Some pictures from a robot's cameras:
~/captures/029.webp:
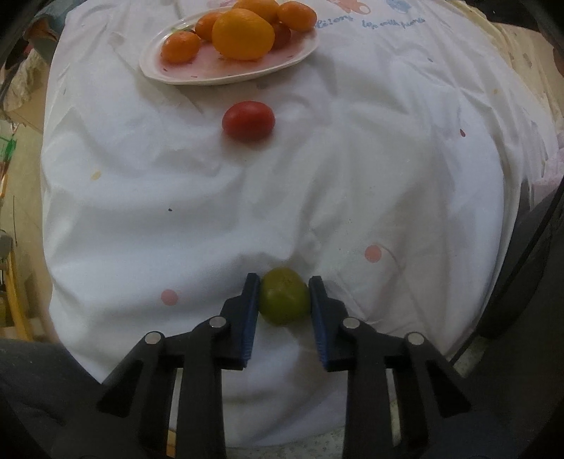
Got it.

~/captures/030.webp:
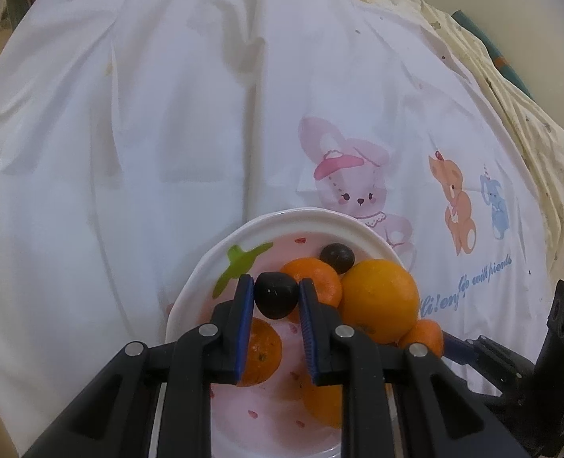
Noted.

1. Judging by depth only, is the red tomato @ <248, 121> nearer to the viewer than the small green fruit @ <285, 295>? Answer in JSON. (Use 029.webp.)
{"estimate": false}
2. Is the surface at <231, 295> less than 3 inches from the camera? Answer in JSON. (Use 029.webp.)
{"estimate": false}
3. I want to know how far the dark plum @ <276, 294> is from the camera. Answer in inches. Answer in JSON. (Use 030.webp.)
{"estimate_in": 4.5}
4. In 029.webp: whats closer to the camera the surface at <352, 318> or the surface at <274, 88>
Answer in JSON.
{"estimate": "surface at <352, 318>"}
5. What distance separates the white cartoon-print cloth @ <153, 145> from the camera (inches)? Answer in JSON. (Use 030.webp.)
{"estimate_in": 5.5}
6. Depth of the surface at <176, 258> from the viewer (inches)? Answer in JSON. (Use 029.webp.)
{"estimate_in": 4.8}
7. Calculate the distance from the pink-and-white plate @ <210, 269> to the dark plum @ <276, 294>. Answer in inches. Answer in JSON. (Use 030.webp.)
{"estimate_in": 1.6}
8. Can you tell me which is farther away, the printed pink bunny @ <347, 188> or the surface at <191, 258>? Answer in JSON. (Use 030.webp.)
{"estimate": "printed pink bunny @ <347, 188>"}
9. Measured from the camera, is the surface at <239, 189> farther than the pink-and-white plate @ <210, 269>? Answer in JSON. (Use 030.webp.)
{"estimate": true}
